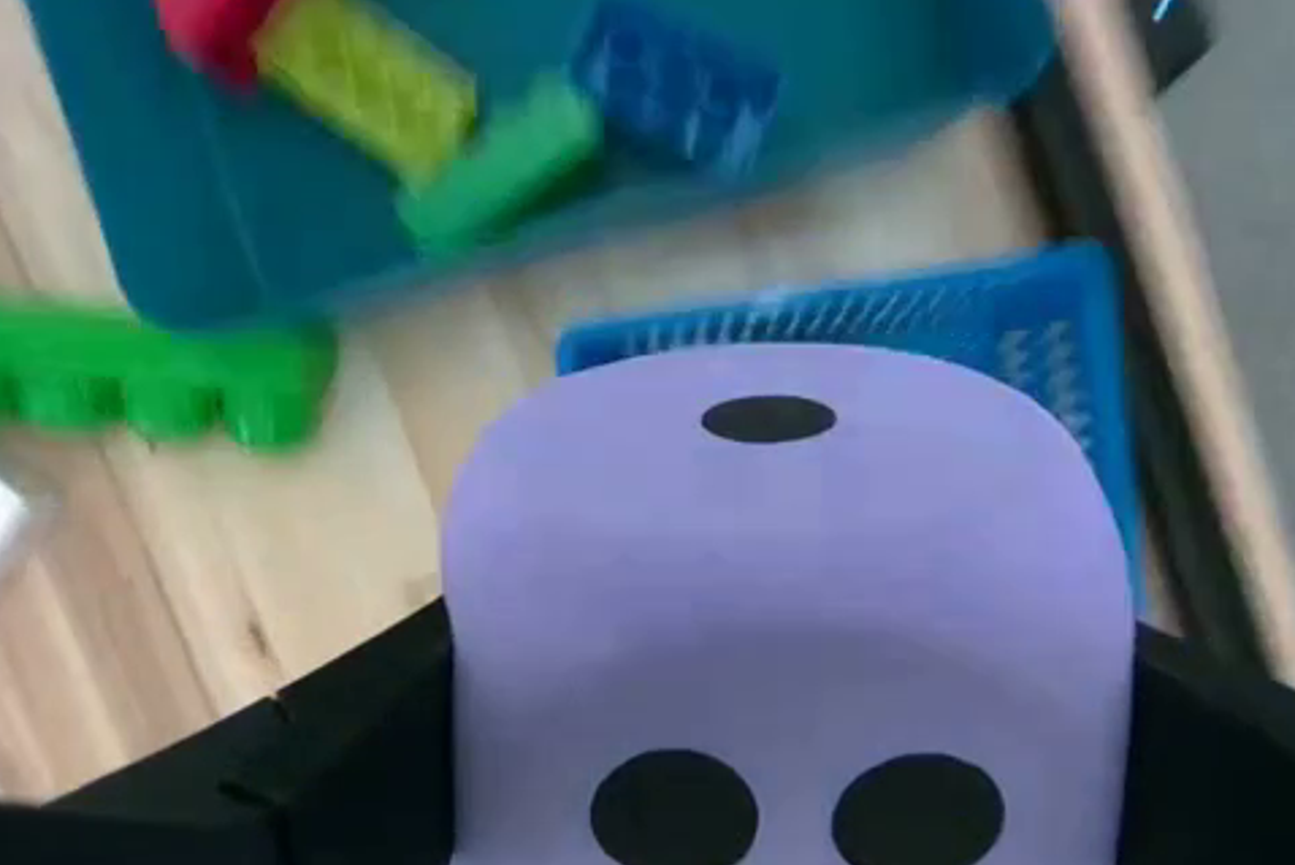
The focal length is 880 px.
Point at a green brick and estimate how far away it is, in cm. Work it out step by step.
Location: (537, 145)
Opposite edges: (416, 235), (589, 101)
Size in pixels = √((589 - 416)² + (235 - 101)²) = 219 px
True size ≈ 6.5 cm
Depth = focal length × true size / size in pixels = 880 × 6.5 / 219 = 26.1 cm
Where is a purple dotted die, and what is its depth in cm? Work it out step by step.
Location: (789, 578)
Opposite edges: (459, 653), (1131, 653)
Size in pixels = 1131 - 459 = 672 px
True size ≈ 6.3 cm
Depth = focal length × true size / size in pixels = 880 × 6.3 / 672 = 8.2 cm
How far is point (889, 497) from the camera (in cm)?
8.1
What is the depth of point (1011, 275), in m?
0.246
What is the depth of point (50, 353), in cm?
26.2
